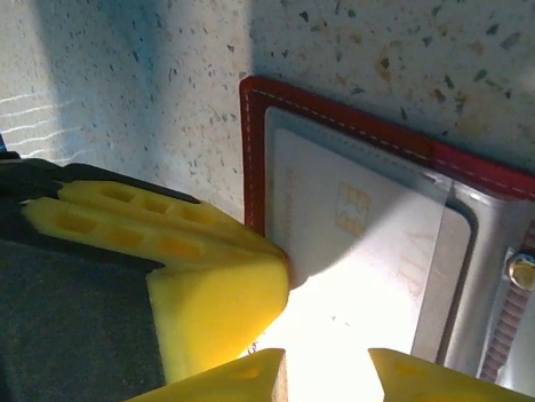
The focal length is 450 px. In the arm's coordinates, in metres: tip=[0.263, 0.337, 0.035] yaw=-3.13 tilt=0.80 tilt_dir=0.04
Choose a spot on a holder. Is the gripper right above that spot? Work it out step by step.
Holder: at (341, 119)
Where the gripper would land: (381, 327)
Error right in the picture ~ -0.017 m
Error up in the picture ~ 0.045 m
Picture right, in the arm's axes = (cos(yaw), sin(yaw)) = (cos(-3.13), sin(-3.13)) = (-1.000, -0.012)
Picture up, in the arm's axes = (-sin(yaw), cos(yaw)) = (0.012, -1.000)
Move = error right * picture right + error up * picture up = -0.017 * (-1.000, -0.012) + 0.045 * (0.012, -1.000) = (0.018, -0.045) m
Goal = tip + move = (0.263, 0.337) + (0.018, -0.045) = (0.281, 0.292) m
Distance to move = sqrt(0.018**2 + (-0.045)**2) = 0.048 m
Lined up (within 0.02 m)? 0.048 >= 0.02, so no
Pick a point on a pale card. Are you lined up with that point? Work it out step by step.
Pale card: at (352, 235)
Where the gripper would land: (381, 327)
Error right in the picture ~ -0.010 m
Error up in the picture ~ 0.021 m
Picture right, in the arm's axes = (cos(yaw), sin(yaw)) = (cos(-3.13), sin(-3.13)) = (-1.000, -0.012)
Picture up, in the arm's axes = (-sin(yaw), cos(yaw)) = (0.012, -1.000)
Move = error right * picture right + error up * picture up = -0.010 * (-1.000, -0.012) + 0.021 * (0.012, -1.000) = (0.010, -0.021) m
Goal = tip + move = (0.263, 0.337) + (0.010, -0.021) = (0.273, 0.316) m
Distance to move = sqrt(0.010**2 + (-0.021)**2) = 0.023 m
Lined up (within 0.02 m)? 0.023 >= 0.02, so no
